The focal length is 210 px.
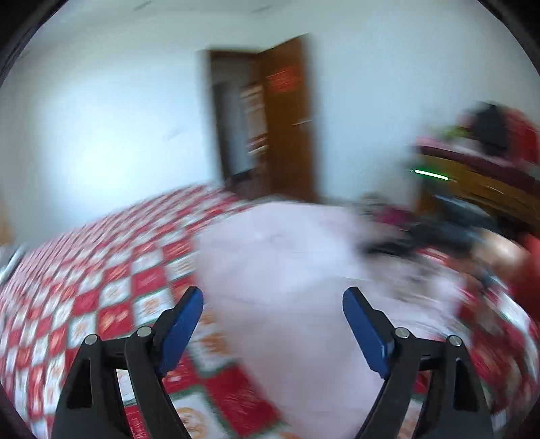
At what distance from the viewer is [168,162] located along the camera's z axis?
1.828m

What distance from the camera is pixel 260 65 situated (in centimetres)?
195.4

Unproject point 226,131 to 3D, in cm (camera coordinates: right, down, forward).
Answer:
(-86.4, -187.7, 350.3)

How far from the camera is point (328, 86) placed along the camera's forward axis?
158.2 centimetres

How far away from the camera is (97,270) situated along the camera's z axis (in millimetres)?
425

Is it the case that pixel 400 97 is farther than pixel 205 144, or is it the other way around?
pixel 205 144

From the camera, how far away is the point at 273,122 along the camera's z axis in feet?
7.328

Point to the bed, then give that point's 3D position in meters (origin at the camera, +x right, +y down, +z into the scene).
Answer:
(101, 287), at (-0.410, 0.133, 0.360)

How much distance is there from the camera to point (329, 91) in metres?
1.609

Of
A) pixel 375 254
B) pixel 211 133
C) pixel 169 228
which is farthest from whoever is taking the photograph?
pixel 211 133

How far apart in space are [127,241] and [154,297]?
368 millimetres

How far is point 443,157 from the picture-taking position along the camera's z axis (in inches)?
28.00

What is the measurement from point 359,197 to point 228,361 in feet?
6.192

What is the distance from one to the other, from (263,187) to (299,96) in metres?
1.441

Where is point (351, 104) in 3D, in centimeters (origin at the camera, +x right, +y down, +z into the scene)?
(70.1, -113.5, 150.4)

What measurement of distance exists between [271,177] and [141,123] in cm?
176.4

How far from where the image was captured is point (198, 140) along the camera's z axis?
1.952 metres

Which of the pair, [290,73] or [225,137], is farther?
[225,137]
